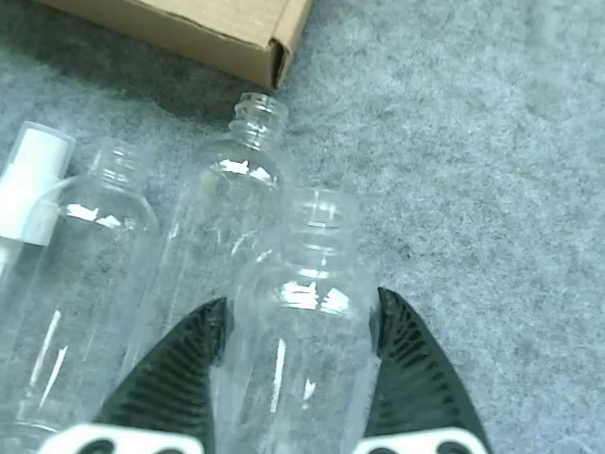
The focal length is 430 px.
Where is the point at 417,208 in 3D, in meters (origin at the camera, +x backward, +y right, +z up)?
(-0.176, 0.043, 0.008)

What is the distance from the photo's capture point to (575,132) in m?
0.184

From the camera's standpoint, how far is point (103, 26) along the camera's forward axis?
166 mm

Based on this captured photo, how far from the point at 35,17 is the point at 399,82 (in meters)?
0.145

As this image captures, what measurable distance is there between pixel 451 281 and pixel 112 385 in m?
0.139

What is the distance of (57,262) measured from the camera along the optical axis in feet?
0.530

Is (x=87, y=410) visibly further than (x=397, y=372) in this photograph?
Yes

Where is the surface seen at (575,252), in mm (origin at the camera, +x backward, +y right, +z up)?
(-182, 112, -10)

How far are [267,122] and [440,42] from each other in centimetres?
8.1

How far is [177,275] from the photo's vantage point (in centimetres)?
16.6

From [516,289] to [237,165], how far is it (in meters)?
0.126

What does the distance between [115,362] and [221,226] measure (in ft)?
0.213

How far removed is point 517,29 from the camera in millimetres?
183

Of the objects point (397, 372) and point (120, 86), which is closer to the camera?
point (397, 372)

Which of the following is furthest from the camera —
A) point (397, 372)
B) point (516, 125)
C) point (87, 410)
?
point (516, 125)

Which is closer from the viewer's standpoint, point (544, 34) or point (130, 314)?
point (130, 314)

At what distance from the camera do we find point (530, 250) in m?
0.180

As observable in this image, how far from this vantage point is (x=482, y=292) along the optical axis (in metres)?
0.178

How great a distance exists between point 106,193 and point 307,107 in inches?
3.36

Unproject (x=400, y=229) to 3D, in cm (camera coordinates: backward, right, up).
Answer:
(-17.5, 3.6, -0.1)

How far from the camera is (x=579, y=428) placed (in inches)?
7.10

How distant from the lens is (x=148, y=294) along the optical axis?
0.540 ft

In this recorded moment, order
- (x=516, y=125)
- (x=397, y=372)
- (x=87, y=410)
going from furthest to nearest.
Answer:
(x=516, y=125) → (x=87, y=410) → (x=397, y=372)
